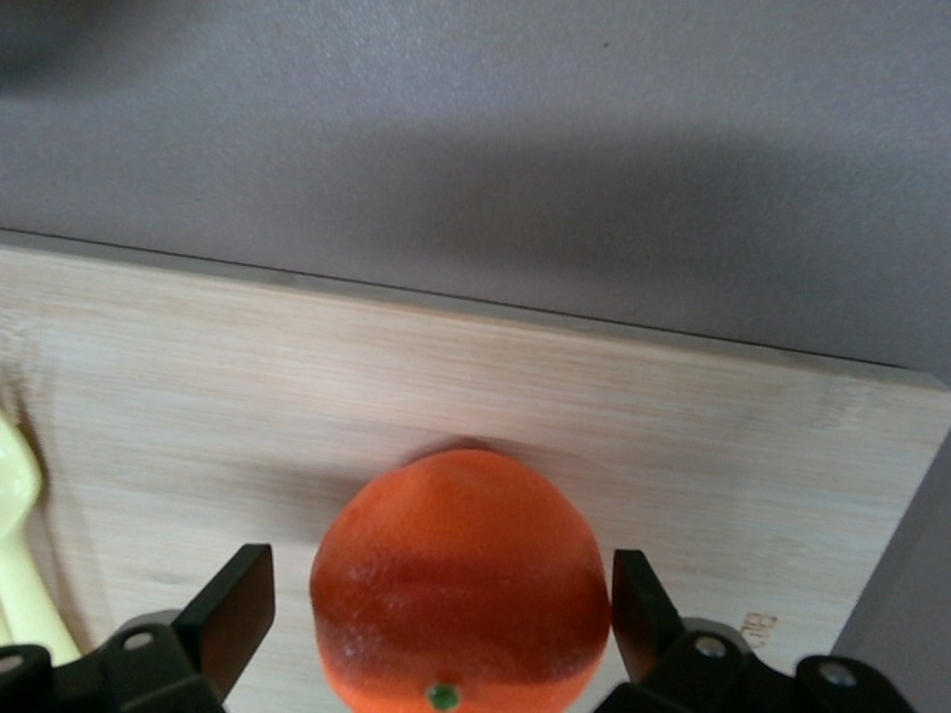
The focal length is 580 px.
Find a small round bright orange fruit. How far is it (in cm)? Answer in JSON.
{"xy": [461, 590], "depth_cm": 12.3}
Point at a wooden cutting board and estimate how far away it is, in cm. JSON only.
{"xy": [216, 404], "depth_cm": 16.6}
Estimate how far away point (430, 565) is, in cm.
12.5
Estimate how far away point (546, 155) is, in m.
0.147
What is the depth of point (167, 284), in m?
0.153
